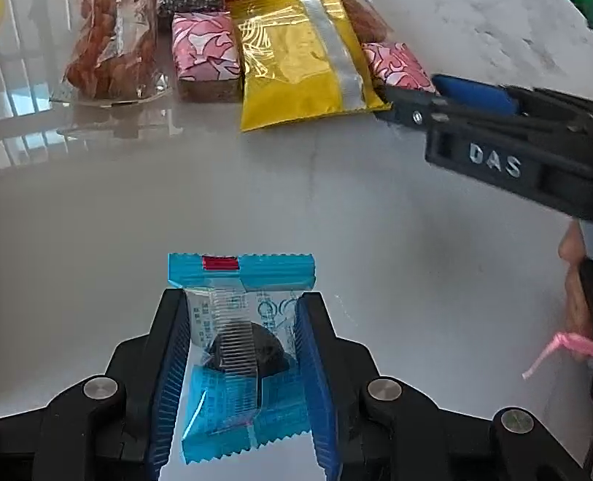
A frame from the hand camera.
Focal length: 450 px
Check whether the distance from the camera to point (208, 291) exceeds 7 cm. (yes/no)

yes

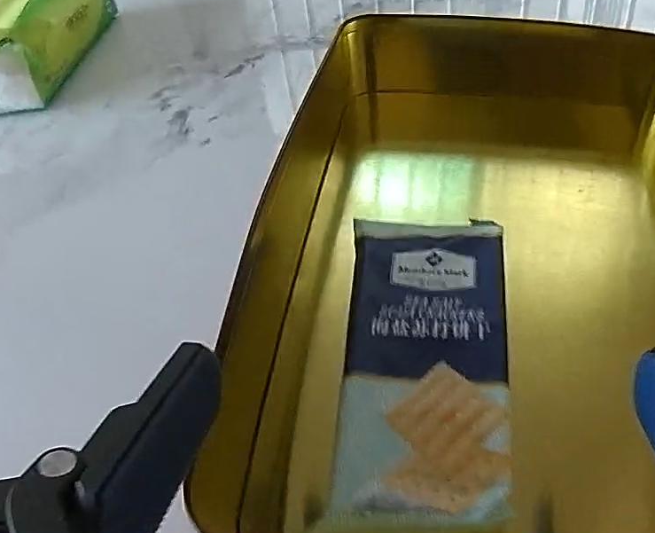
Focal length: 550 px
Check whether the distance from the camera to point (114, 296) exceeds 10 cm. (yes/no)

yes

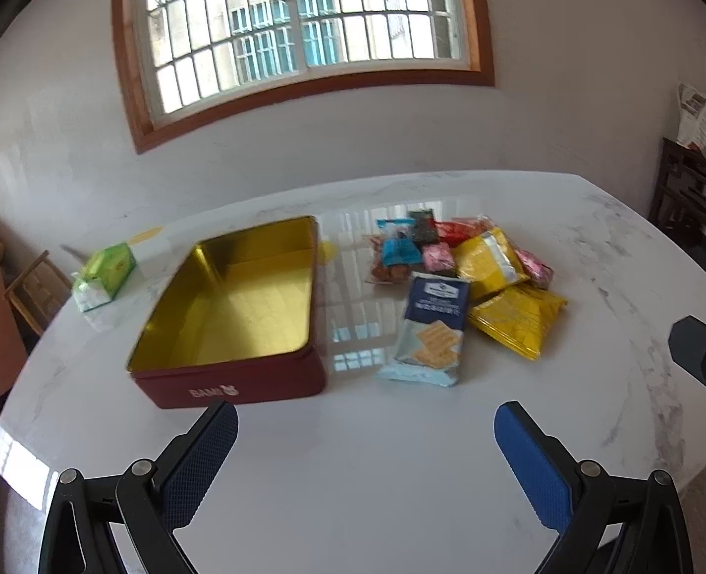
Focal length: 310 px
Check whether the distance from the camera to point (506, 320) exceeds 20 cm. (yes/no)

yes

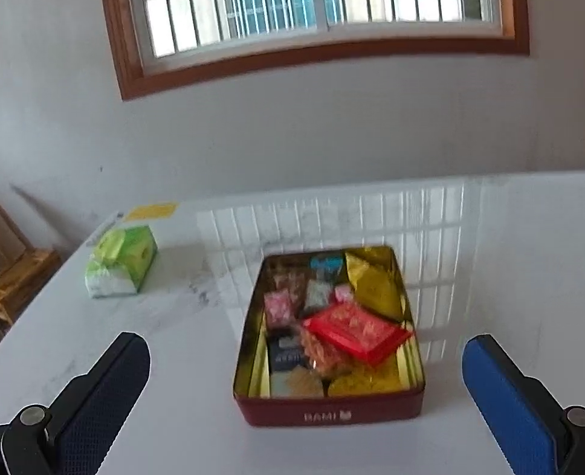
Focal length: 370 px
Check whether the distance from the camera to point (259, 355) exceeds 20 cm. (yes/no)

yes

